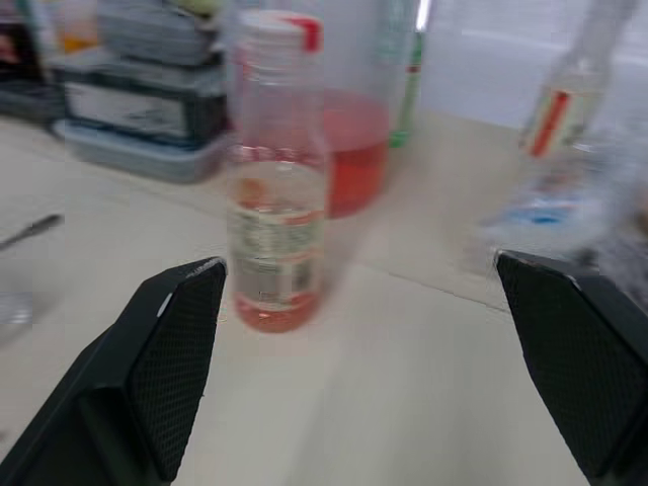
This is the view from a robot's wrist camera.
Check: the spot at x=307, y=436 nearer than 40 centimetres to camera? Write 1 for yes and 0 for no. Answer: 1
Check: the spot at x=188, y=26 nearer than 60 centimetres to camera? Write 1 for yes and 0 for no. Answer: 1
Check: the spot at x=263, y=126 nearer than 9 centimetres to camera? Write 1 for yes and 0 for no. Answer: 0
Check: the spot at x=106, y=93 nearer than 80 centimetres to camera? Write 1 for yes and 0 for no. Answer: 1
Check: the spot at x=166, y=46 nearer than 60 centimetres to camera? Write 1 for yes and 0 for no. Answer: 1
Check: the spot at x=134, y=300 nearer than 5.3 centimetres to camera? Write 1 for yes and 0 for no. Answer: 0
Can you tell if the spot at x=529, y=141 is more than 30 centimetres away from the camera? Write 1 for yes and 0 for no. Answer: 1
